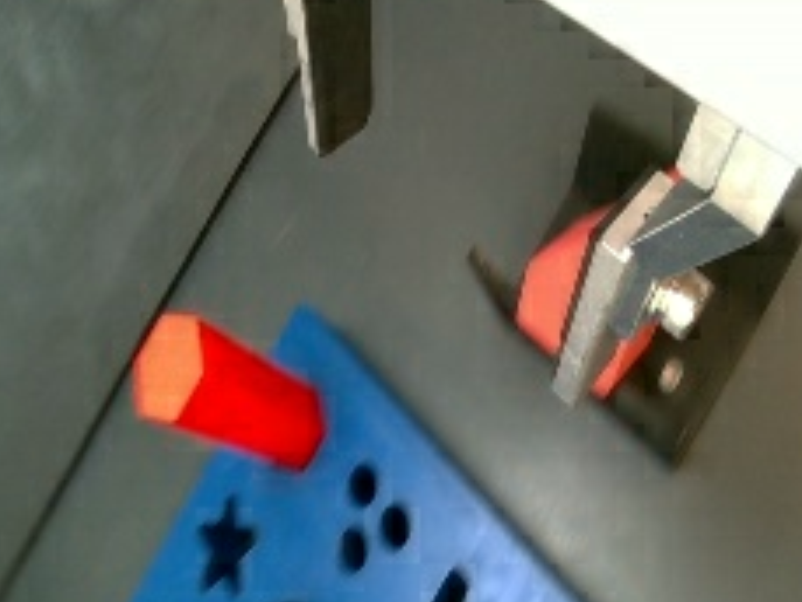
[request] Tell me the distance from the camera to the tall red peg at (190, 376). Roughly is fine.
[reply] ~24 cm
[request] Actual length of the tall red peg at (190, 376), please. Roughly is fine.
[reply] ~11 cm
